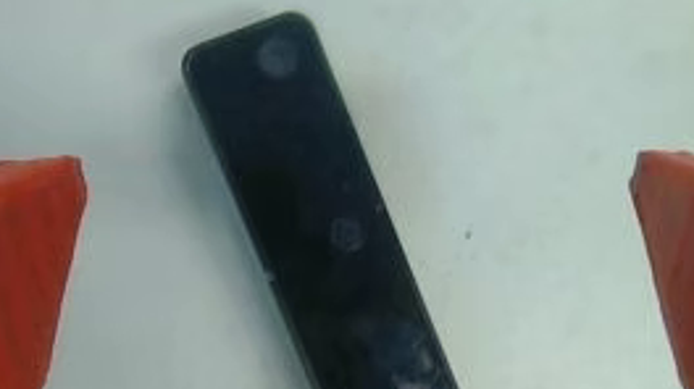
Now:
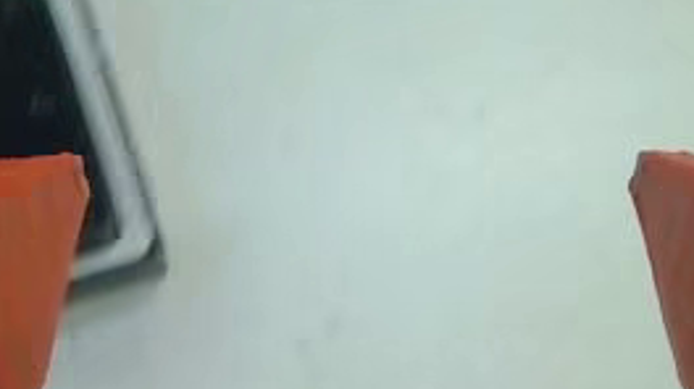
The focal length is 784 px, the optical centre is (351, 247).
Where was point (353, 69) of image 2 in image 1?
out of view
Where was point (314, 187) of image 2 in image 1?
out of view
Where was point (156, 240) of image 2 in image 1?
out of view
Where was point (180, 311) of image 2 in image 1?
out of view
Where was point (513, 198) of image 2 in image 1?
out of view
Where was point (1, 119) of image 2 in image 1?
out of view
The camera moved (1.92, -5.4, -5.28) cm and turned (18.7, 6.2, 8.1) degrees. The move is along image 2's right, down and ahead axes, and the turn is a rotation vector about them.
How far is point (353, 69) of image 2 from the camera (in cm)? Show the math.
Same point in image 1: out of view, so can't triangulate
Estimated depth ~ 27.4 cm
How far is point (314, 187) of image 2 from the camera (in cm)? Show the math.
Same point in image 1: out of view, so can't triangulate
Estimated depth ~ 25.8 cm
